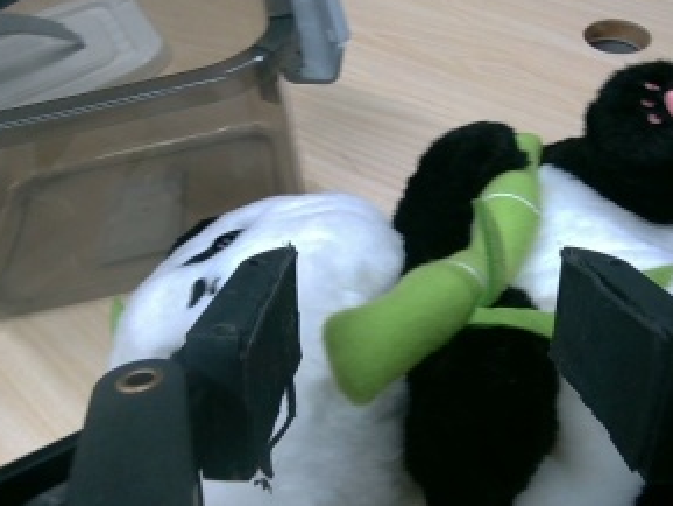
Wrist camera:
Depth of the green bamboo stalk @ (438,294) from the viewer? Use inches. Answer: Its depth is about 5.0 in.
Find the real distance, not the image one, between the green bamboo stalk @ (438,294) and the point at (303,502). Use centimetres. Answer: The distance is about 7.0 cm.
